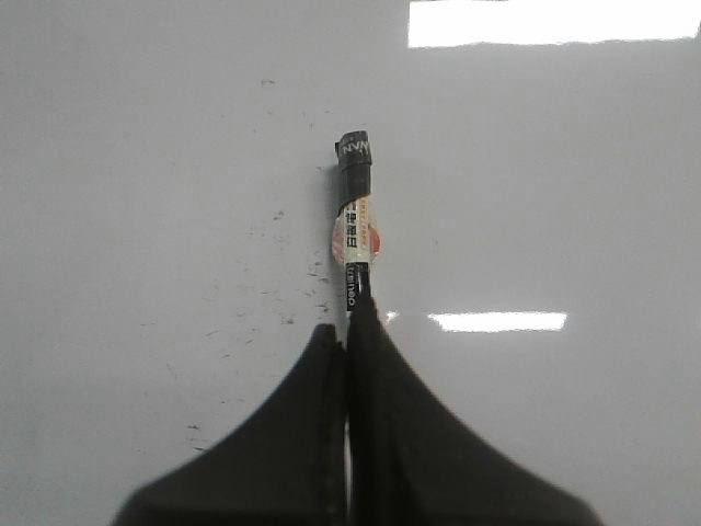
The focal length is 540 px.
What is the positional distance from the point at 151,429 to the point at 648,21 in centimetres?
41.3

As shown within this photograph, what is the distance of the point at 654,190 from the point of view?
1.133ft

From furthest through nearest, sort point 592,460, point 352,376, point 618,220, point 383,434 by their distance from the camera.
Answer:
point 618,220 → point 592,460 → point 352,376 → point 383,434

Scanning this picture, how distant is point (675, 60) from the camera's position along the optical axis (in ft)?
1.184

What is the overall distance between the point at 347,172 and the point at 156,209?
13.8 cm

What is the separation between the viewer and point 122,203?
348mm

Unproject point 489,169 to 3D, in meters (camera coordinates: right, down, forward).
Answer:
(0.089, -0.045, 0.349)

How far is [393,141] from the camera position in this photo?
0.353m

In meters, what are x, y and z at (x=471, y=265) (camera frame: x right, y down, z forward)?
(0.075, 0.017, 0.337)

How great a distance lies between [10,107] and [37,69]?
0.104 feet

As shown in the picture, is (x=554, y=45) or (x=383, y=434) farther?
(x=554, y=45)

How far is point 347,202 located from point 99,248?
17.1cm

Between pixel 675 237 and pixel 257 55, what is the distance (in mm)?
295

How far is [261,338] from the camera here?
329 millimetres

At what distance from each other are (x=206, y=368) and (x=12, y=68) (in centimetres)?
24.4

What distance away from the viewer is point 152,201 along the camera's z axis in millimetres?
348

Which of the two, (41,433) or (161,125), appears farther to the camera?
(161,125)

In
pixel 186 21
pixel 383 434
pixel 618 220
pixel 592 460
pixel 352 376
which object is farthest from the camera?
pixel 186 21

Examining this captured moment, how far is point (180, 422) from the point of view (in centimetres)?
31.9

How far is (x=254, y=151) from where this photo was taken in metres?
0.353

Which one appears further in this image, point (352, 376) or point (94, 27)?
point (94, 27)

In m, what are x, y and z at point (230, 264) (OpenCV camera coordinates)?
(-0.076, 0.016, 0.339)

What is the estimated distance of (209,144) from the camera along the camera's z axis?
1.164ft
